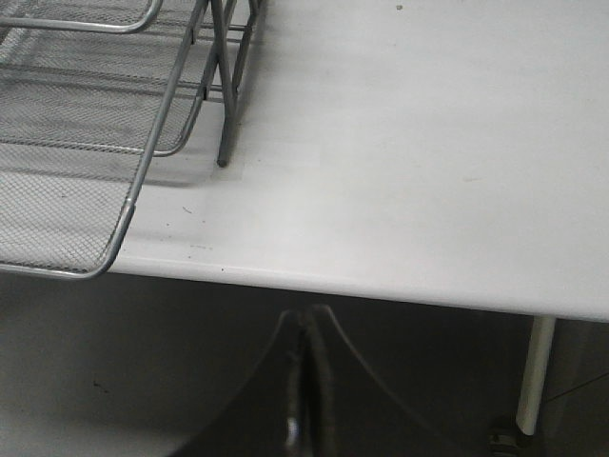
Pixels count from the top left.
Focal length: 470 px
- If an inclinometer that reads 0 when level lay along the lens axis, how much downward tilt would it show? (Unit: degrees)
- around 60°
